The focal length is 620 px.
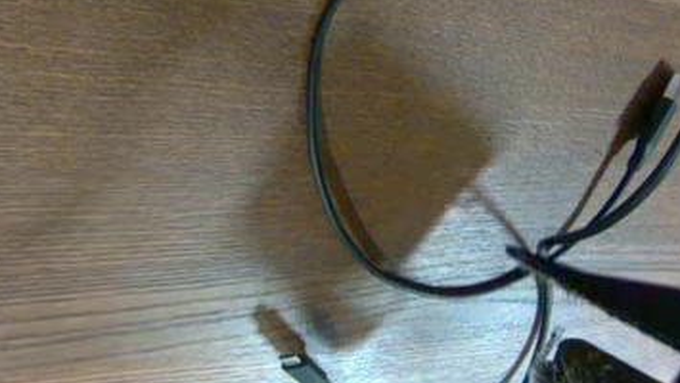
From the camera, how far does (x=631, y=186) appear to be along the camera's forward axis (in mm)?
345

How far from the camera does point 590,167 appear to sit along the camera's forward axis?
0.33m

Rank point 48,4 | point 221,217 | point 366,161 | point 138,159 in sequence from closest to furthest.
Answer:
point 48,4
point 138,159
point 221,217
point 366,161

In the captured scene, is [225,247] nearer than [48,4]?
No

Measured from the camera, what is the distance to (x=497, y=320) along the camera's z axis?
13.43 inches

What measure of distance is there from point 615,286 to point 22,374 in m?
0.23

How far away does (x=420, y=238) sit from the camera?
0.29 meters

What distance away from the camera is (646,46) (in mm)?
309

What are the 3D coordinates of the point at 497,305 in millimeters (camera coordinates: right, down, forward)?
(79, 58, 336)

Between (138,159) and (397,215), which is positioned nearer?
(138,159)

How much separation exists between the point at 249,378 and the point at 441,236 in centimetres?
10.9

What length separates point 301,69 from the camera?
23.4cm

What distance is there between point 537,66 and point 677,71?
3.51 inches

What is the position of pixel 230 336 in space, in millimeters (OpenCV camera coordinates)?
(-48, 62, 269)

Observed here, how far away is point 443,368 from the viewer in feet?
1.11

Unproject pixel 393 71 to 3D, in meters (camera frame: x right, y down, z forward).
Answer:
(0.021, -0.048, 0.253)

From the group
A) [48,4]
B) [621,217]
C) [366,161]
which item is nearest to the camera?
[48,4]

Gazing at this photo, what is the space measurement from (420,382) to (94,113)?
0.716 ft

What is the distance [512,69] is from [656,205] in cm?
13.8

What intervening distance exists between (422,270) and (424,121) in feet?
0.25

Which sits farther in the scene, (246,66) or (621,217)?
(621,217)

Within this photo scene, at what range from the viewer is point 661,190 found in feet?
1.17

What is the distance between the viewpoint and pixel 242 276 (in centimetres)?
26.0
